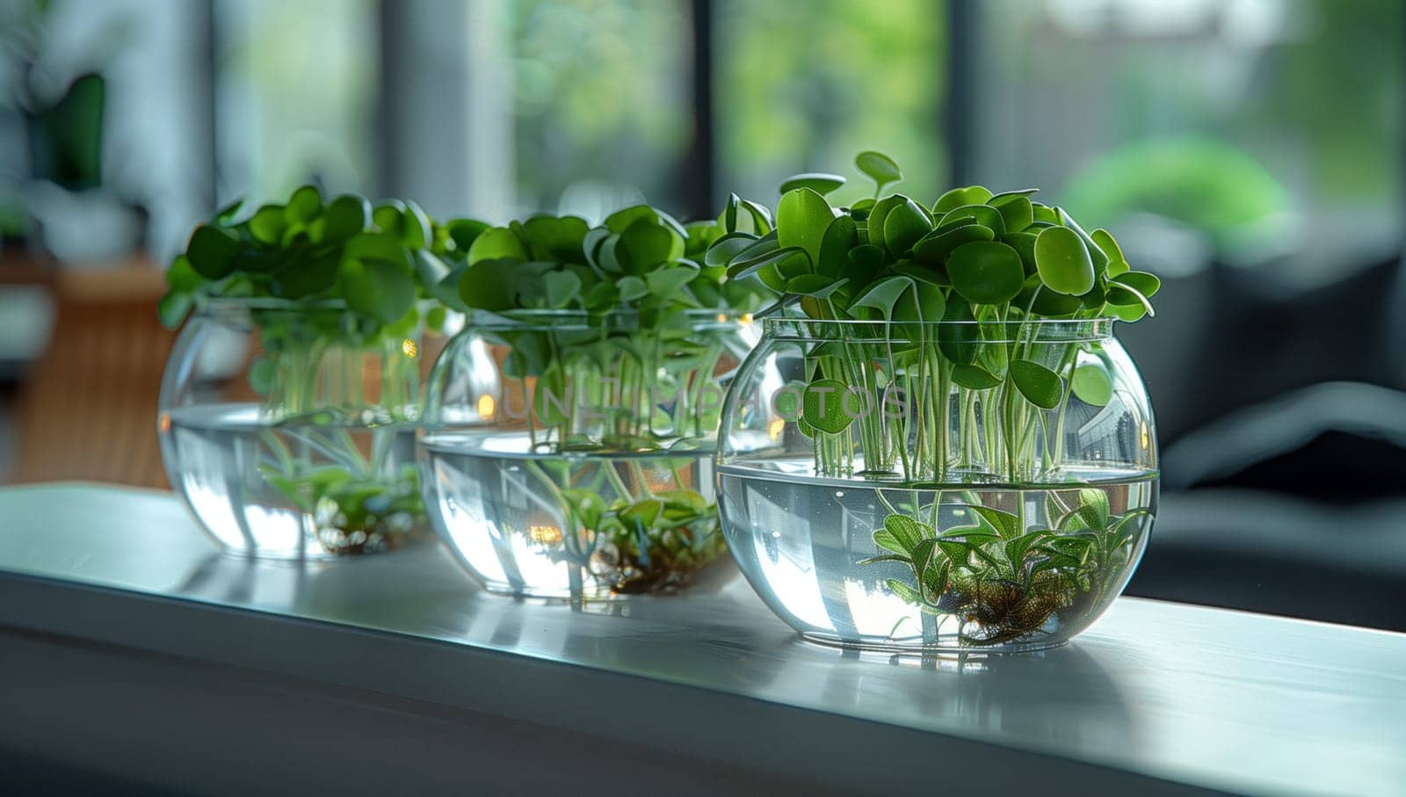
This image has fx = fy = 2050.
Input: In this picture, how far from the camera is the submerged root @ column 1009, row 607 in mm? Just the number.
Output: 711
Input: In this picture, how far from the camera is the round glass bowl @ column 938, row 480 in mm? Just the number.
Output: 698
Input: In this picture, how far from the camera is the round green leaf @ column 949, row 241 in mm? Just the number.
Output: 684
